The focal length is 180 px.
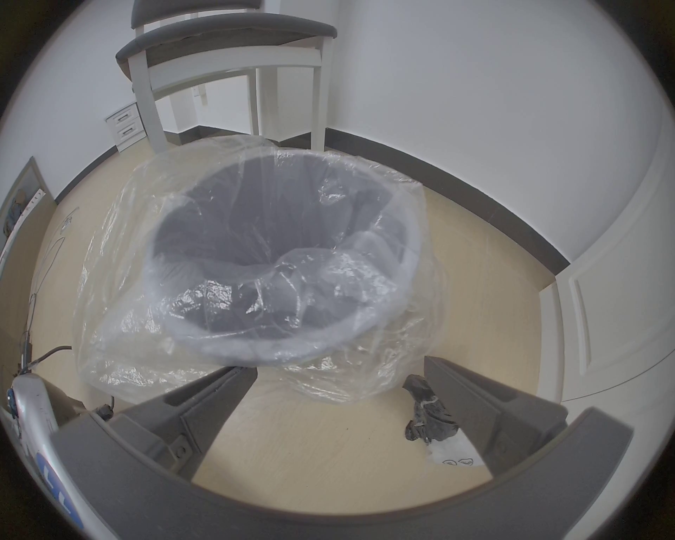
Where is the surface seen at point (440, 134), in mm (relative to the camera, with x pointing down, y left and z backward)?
(-481, -362, -493)

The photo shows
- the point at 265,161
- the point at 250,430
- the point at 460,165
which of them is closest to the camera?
the point at 265,161

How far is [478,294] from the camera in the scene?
0.401m

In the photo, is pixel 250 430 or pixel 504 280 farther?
pixel 504 280

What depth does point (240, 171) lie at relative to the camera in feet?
0.604

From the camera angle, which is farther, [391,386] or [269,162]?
[391,386]

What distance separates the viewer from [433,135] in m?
0.512

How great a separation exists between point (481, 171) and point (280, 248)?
717 mm

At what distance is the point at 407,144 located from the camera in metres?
0.589

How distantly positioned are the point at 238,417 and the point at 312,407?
124mm

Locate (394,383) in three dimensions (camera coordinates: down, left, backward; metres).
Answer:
(0.191, -0.096, -0.274)

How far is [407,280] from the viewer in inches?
4.20

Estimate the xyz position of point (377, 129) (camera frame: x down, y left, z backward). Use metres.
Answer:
(-0.568, -0.157, -0.607)

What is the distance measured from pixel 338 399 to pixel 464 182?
0.778 meters

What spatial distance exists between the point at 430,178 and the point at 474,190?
0.177 m

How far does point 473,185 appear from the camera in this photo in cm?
54.3

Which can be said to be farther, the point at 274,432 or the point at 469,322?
the point at 469,322

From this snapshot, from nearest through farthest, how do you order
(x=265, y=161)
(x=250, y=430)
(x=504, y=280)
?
(x=265, y=161), (x=250, y=430), (x=504, y=280)

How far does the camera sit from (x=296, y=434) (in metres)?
0.221

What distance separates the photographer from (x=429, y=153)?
1.857 ft

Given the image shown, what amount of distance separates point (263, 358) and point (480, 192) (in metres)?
0.807

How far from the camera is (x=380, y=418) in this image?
24.5cm

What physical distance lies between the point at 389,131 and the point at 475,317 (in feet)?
2.309
